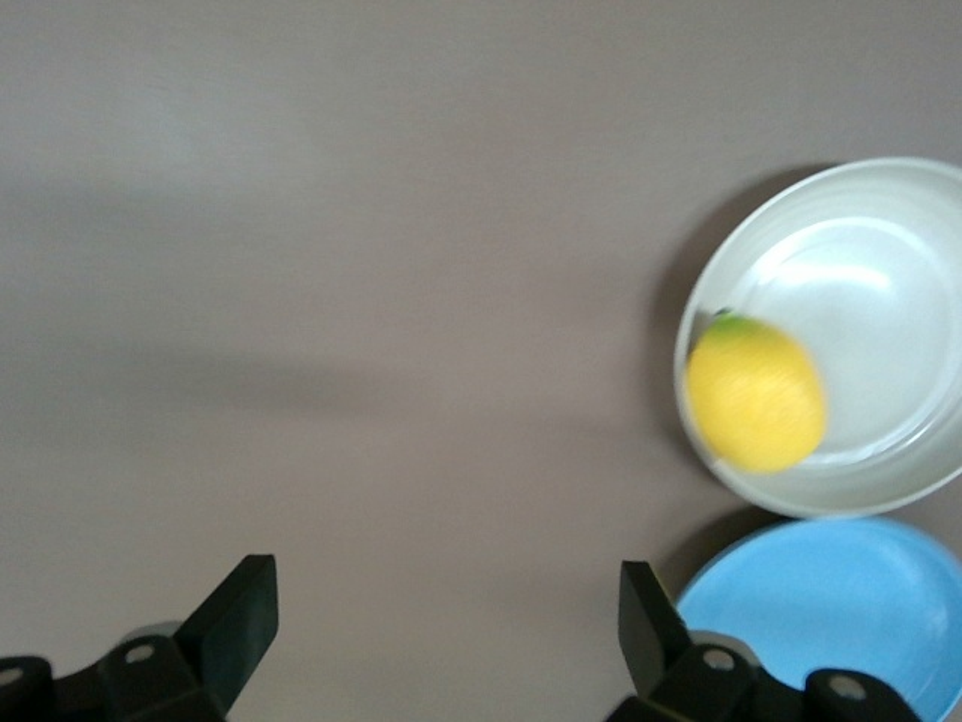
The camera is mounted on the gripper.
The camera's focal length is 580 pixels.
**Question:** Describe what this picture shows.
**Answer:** A yellow lemon sits in a white bowl beside a blue dish on a plain greyish surface, with two black gripper fingers at the bottom edge.

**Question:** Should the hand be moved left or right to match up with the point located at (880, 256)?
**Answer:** Right.

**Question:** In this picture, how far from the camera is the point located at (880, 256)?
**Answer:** I'd estimate 31.3cm.

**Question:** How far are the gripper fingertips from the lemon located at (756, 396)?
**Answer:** approx 18.9cm

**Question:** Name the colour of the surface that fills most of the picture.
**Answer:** Greyish beige

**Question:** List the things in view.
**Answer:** Lemon, white bowl, blue dish, black gripper fingers

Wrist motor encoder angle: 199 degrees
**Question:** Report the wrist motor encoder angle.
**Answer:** The wrist motor encoder angle is 199 degrees.

